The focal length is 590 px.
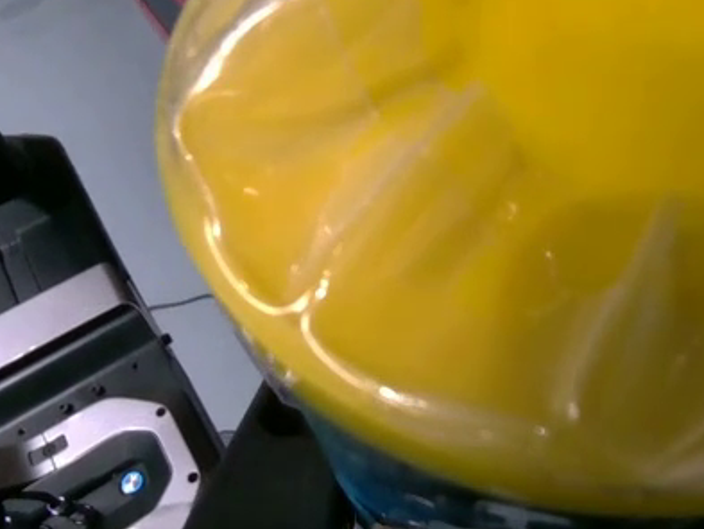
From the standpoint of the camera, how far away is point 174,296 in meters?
1.524

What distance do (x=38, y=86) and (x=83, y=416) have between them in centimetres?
194.6

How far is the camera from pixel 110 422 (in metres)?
0.473

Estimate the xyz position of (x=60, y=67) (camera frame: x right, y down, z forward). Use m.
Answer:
(-0.975, -0.663, 2.117)

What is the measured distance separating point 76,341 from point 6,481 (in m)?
0.112

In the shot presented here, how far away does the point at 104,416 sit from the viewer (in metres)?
0.478

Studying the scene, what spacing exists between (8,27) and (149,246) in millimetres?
1280

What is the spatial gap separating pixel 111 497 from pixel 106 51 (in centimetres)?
196.7

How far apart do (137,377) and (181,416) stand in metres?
0.057

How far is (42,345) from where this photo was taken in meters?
0.500

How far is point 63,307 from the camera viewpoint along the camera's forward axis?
1.697 ft

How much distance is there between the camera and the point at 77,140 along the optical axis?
1910mm

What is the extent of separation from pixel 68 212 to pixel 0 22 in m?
2.202

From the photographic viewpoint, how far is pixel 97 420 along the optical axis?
477 millimetres

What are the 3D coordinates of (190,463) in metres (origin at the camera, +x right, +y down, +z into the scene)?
(-0.119, 0.149, 0.450)

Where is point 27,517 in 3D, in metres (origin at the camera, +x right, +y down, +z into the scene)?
(-0.229, 0.180, 0.439)

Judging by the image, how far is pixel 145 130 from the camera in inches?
72.55

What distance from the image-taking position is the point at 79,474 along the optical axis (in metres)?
0.461
